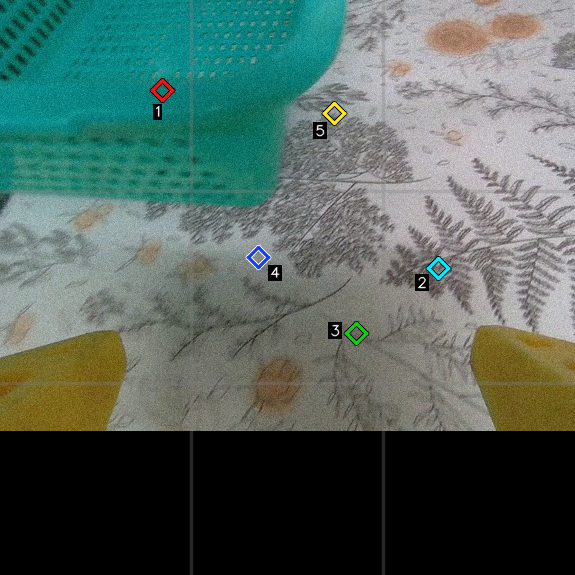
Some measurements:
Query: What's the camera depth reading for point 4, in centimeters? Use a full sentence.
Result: From the look of it, point 4 is 17.5cm from the camera.
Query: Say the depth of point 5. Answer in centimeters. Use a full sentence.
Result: Along the camera's viewing axis, point 5 is 21.9cm out.
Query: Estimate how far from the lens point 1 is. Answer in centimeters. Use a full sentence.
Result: Point 1 sits 8.2cm from the camera.
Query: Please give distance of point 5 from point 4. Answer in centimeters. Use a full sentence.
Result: From point 5 to point 4 it is 10.5cm.
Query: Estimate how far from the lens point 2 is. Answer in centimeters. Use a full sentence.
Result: From where the picture was taken, point 2 is about 16.2cm away.
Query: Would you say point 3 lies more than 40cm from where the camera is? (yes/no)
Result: no
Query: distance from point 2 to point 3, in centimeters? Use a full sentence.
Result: As the crow flies, point 2 to point 3 is 5.0cm.
